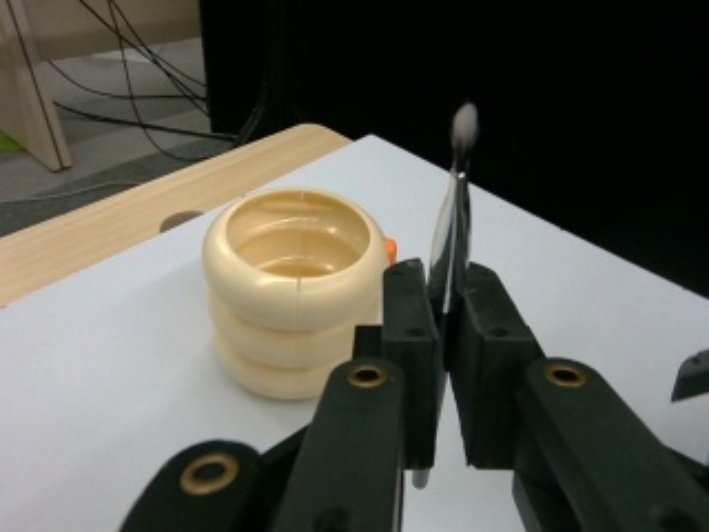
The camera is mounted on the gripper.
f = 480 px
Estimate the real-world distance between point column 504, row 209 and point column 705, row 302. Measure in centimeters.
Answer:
~20.4 centimeters
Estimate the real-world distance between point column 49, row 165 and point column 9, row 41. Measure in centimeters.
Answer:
~37.0 centimeters
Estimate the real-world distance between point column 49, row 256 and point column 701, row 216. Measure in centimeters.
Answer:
~94.2 centimeters
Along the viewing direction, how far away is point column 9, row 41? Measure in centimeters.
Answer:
~136.9 centimeters
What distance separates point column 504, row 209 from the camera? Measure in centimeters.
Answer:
~48.9 centimeters
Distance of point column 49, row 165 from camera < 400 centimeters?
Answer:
yes
